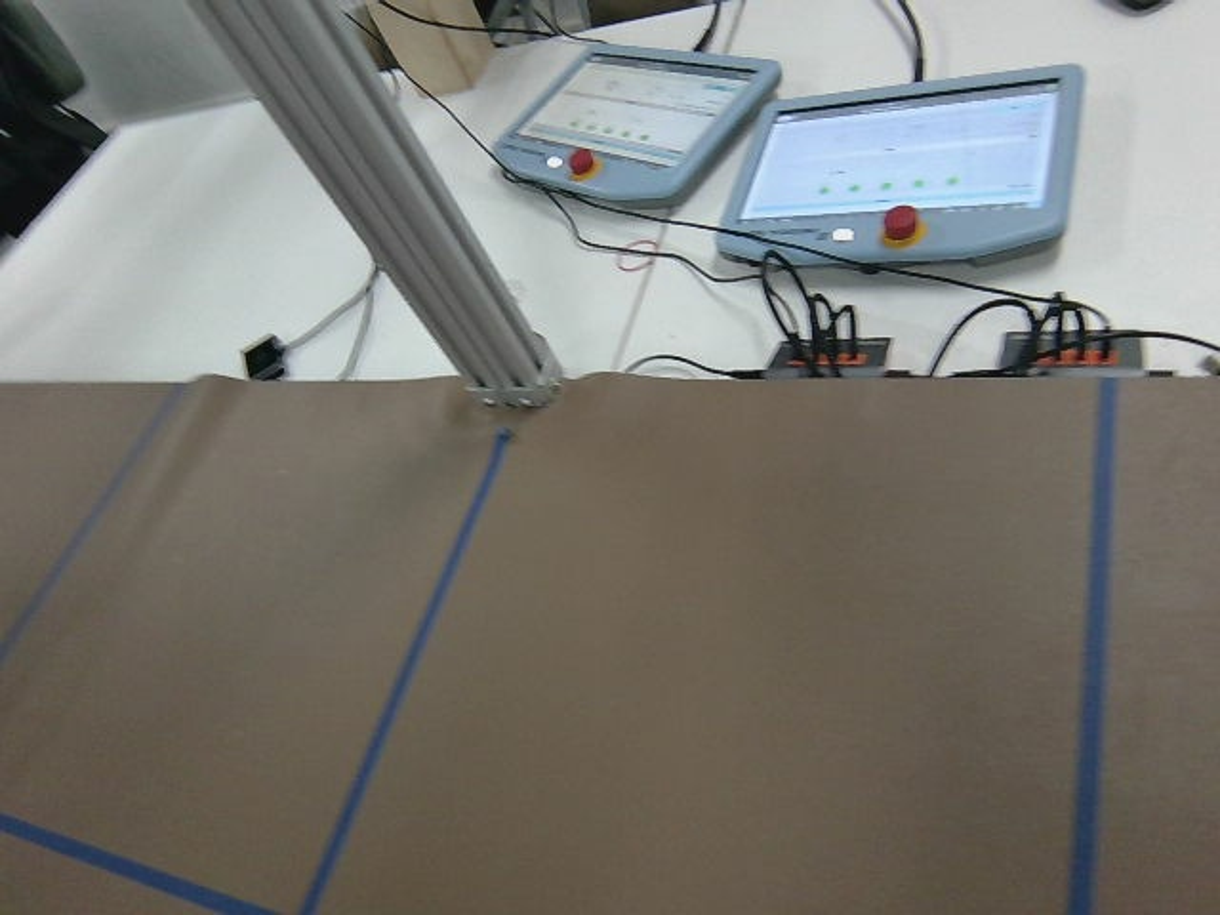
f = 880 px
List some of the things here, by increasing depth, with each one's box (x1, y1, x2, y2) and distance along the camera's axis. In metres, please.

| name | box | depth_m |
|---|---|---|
| aluminum extrusion post | [191, 0, 560, 406] | 0.456 |
| black cable connector | [242, 336, 288, 381] | 0.984 |
| wooden block | [368, 0, 494, 95] | 1.173 |

